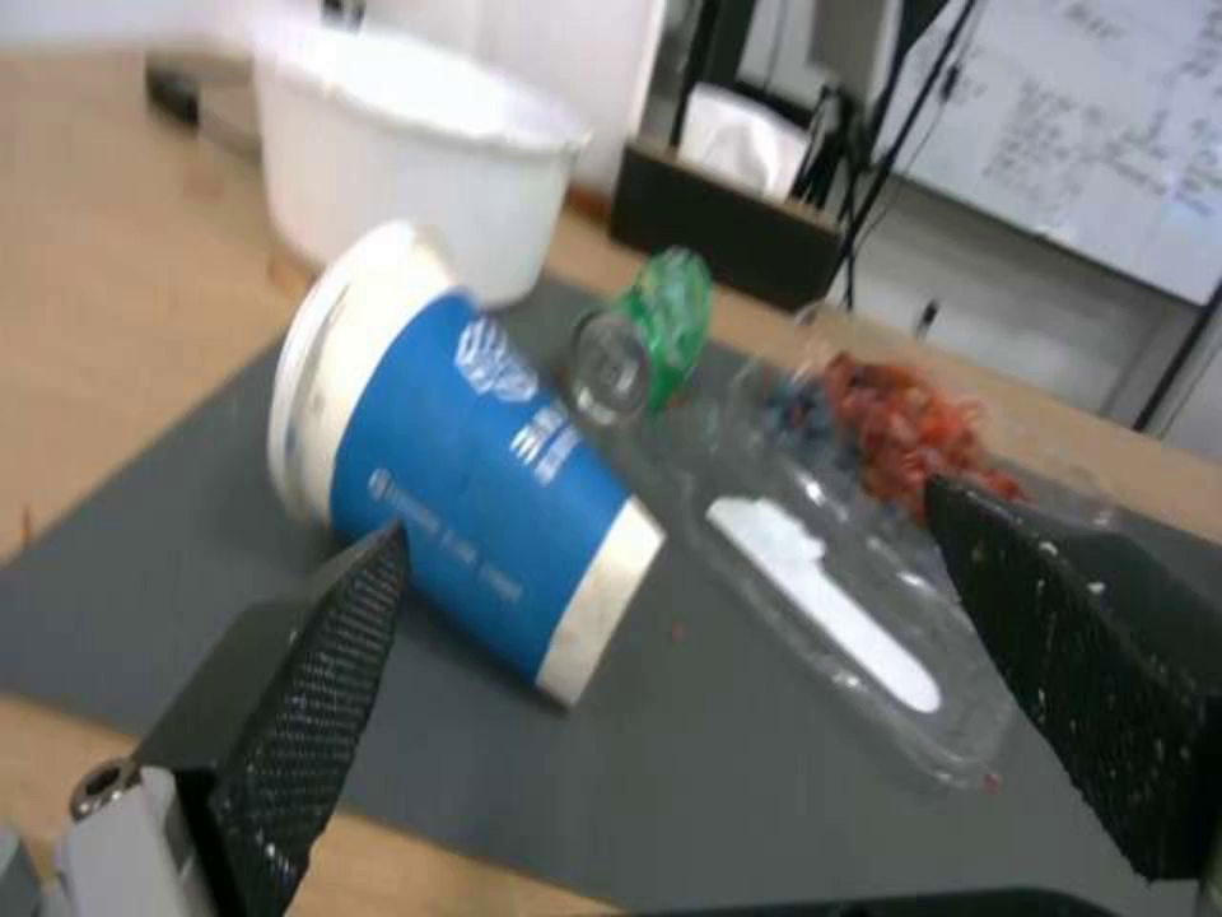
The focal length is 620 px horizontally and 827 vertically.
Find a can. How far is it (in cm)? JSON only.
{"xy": [634, 352], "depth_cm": 33.6}
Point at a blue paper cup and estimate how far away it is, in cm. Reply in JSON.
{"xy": [414, 418], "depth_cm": 18.8}
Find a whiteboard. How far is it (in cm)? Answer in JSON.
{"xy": [1080, 122], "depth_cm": 221.2}
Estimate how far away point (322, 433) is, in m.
0.189
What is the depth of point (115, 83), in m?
0.508
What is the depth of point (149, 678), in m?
0.177
